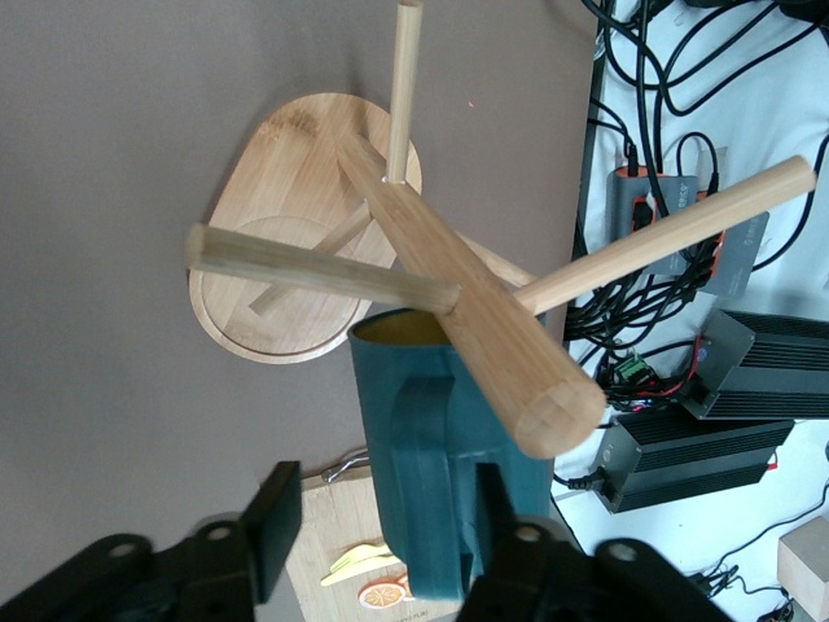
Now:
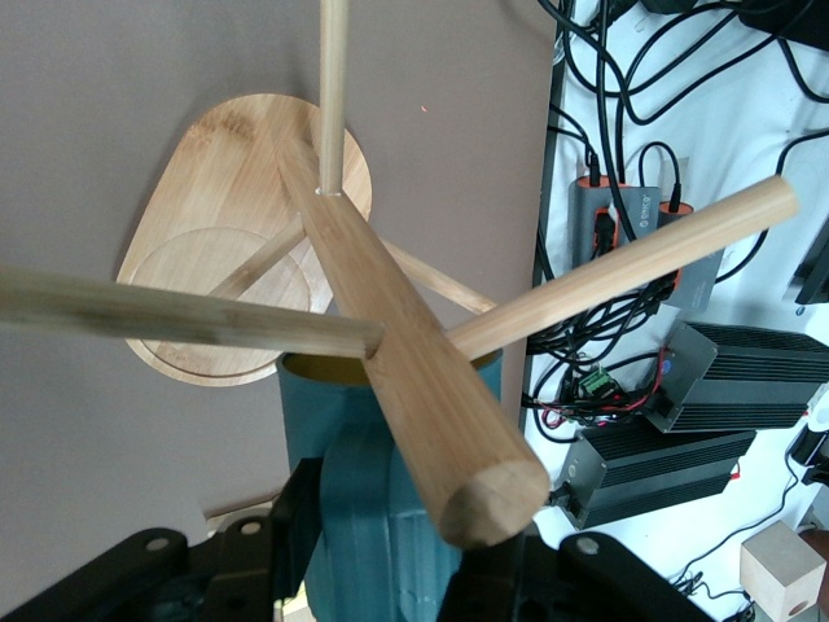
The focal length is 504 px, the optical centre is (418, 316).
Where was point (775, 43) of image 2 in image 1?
[817, 32]
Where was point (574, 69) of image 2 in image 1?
[614, 63]
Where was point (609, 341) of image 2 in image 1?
[645, 328]
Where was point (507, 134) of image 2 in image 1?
[548, 126]
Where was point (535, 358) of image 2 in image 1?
[572, 343]
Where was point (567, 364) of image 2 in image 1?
[604, 350]
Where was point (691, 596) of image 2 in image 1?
[725, 591]
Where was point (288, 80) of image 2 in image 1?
[347, 80]
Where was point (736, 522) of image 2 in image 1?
[774, 515]
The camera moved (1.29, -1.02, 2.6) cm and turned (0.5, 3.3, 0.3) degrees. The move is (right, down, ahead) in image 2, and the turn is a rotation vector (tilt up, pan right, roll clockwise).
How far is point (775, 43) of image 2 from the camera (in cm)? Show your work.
Same point in image 1: (817, 32)
Lens distortion: small
Corrected for the turn = (817, 32) rotated by (-0.5, -3.3, -0.3) degrees = (769, 48)
Disparity in x = 769 - 775 = -6 px, too small to triangulate
Depth by eye: about 42.6 cm
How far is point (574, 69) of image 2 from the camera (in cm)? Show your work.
Same point in image 1: (614, 63)
Lens distortion: small
Corrected for the turn = (614, 63) rotated by (-0.5, -3.3, -0.3) degrees = (579, 73)
Disparity in x = 579 - 574 = 5 px, too small to triangulate
Depth by eye: about 36.9 cm
